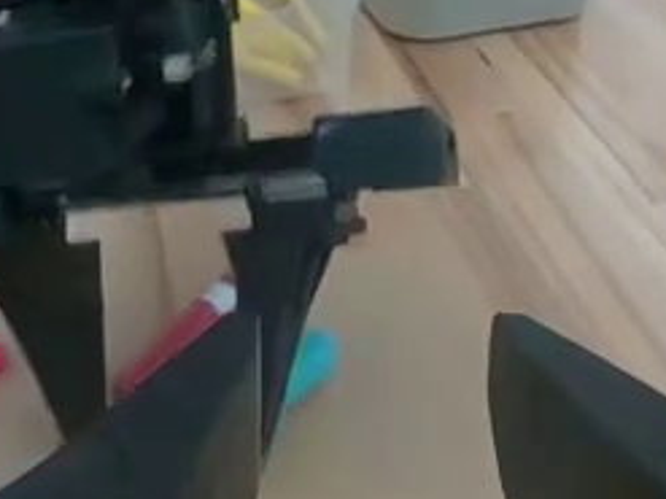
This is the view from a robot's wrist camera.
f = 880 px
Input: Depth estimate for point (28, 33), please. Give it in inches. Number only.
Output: 7.2
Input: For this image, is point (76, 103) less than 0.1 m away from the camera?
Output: nope
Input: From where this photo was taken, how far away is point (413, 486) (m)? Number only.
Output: 0.271
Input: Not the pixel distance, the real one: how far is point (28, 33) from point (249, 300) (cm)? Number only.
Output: 9.2
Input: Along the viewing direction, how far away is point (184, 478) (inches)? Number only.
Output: 2.6
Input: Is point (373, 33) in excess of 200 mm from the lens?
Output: yep
